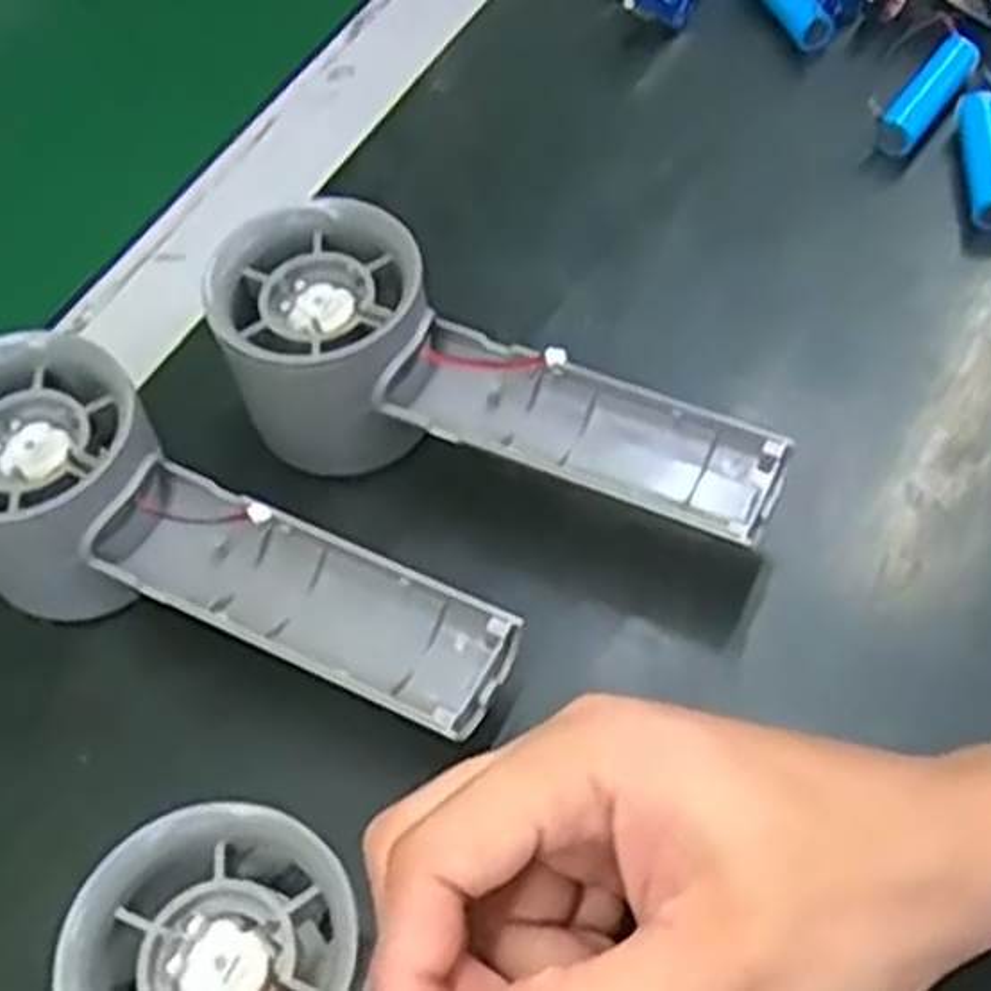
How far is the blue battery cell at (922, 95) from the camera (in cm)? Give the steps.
Edges: (969, 39), (881, 153)
True span ≈ 4.9 cm
Span in pixels = √((969 − 881)² + (153 − 39)²) = 144 px
Focal length ≈ 1280 px
Depth = focal length × true span / span in pixels = 1280 × 4.9 / 144 = 43.6 cm
